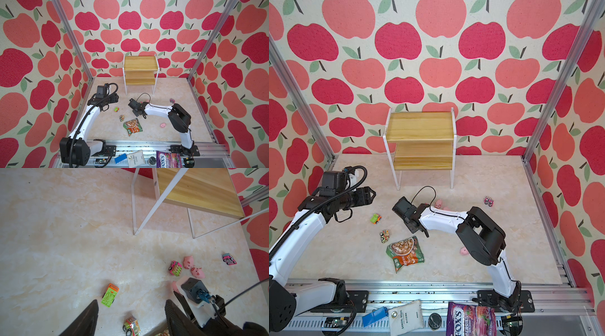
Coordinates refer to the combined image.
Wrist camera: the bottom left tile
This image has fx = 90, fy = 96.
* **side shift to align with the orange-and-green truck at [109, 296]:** left 5.5 cm
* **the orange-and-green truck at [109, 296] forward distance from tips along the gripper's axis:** 10.2 cm
